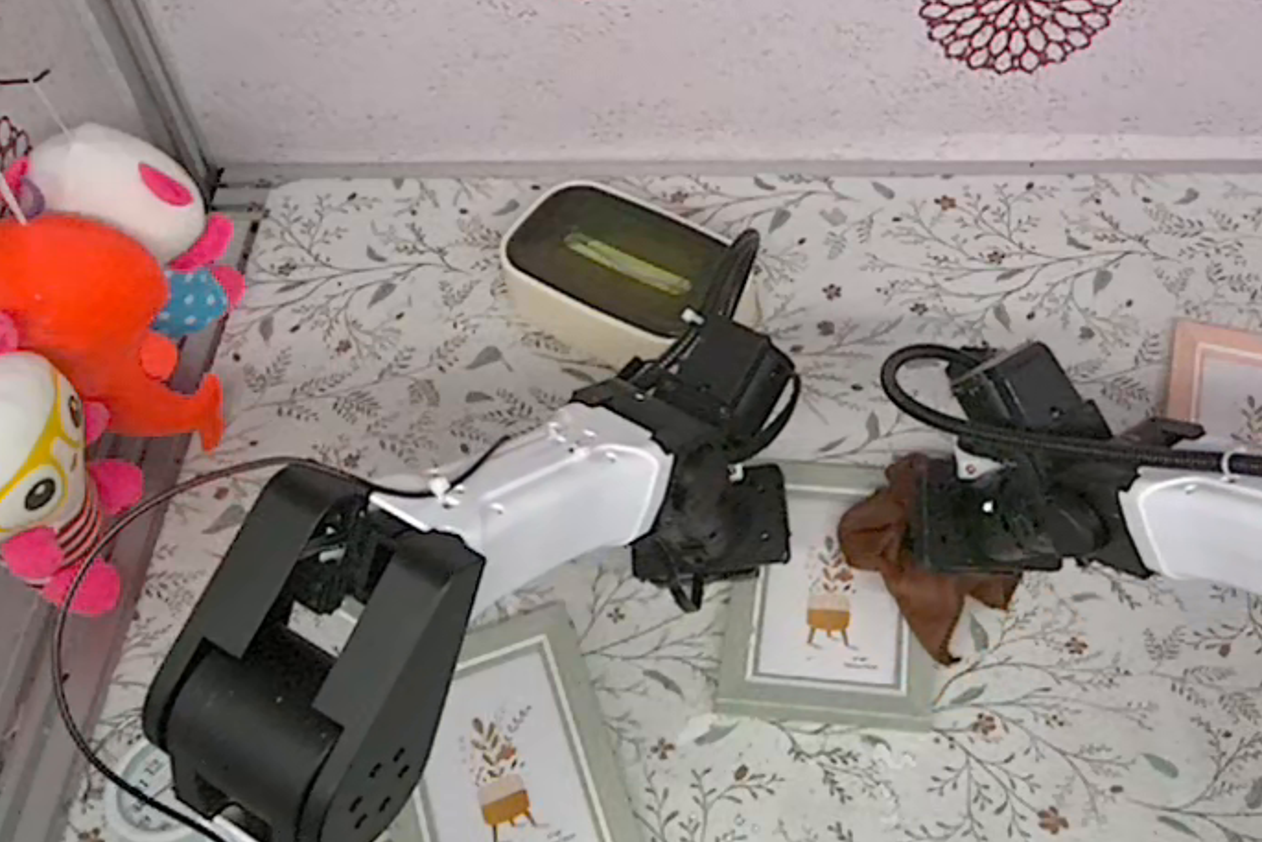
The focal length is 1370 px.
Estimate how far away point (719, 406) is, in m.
0.780
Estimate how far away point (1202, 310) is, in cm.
114.1
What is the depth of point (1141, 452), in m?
0.716
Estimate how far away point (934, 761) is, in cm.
89.8
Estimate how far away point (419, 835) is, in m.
0.849
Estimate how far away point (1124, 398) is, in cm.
108.6
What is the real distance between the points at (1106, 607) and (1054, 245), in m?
0.344
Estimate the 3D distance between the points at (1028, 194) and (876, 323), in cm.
20.6
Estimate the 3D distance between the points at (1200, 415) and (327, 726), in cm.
73.9
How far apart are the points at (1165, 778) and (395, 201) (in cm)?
79.0
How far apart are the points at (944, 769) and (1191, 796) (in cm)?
15.9
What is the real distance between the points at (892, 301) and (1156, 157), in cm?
31.5
